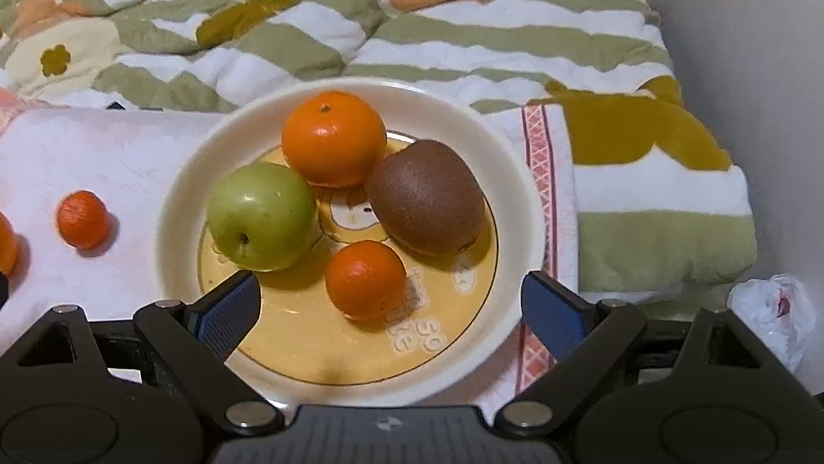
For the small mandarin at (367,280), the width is 3.7 centimeters.
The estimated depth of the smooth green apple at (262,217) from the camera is 21.1 centimeters.
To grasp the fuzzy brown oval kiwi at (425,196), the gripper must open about 5.2 centimeters.
